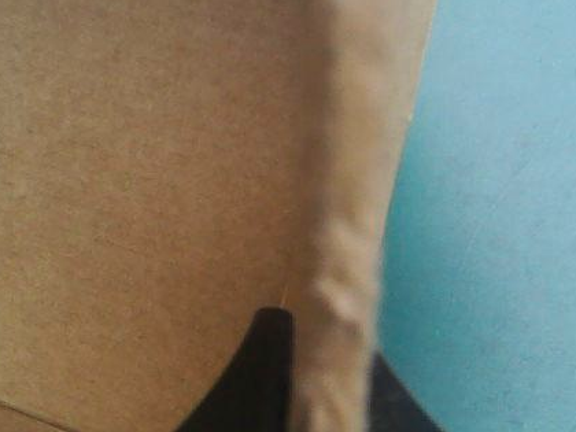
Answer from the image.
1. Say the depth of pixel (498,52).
12.2 inches
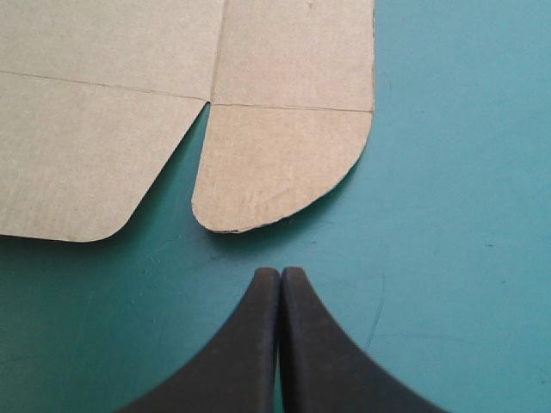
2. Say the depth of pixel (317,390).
2.5 inches
